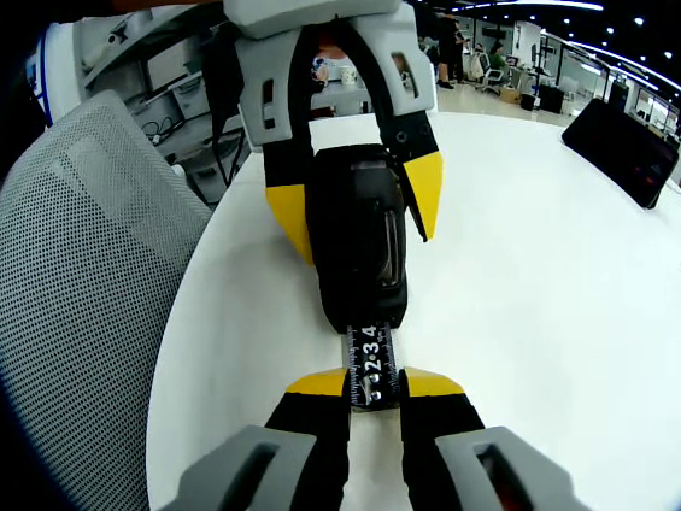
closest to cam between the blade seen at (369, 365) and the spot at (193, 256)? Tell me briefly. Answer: The blade seen at (369, 365) is closer.
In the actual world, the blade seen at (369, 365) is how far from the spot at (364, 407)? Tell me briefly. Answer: approx 2.2 centimetres
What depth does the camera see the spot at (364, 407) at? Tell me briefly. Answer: Looks like 10.6 centimetres.
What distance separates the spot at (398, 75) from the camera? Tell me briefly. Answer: 9.5 centimetres from the camera.
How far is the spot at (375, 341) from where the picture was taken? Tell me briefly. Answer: Its depth is about 12.6 centimetres.
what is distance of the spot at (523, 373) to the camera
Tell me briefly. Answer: About 10.7 centimetres from the camera.
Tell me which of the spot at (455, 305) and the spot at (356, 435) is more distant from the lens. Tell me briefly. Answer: The spot at (455, 305) sits farther back.
